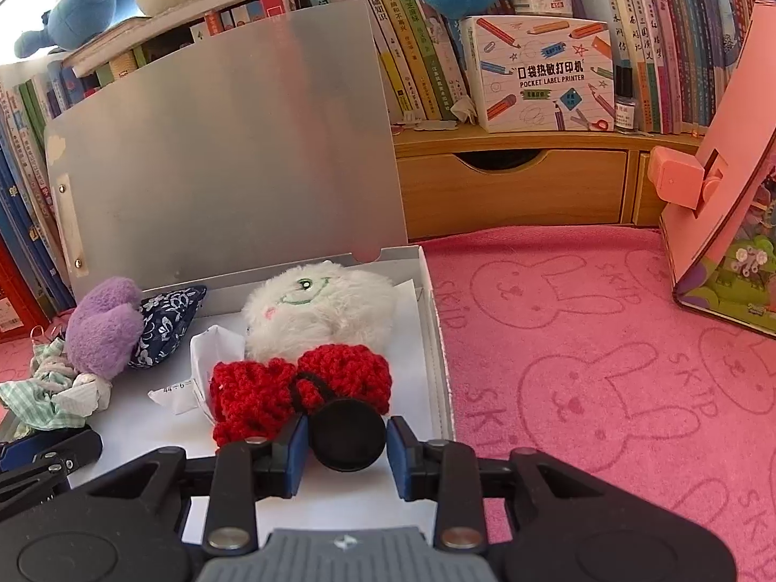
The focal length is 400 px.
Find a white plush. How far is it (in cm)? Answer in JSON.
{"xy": [308, 307], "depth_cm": 21.5}
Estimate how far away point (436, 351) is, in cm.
19.7
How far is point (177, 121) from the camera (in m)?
0.26
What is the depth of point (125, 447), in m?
0.21
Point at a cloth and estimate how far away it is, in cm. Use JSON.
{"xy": [55, 398], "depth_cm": 20.6}
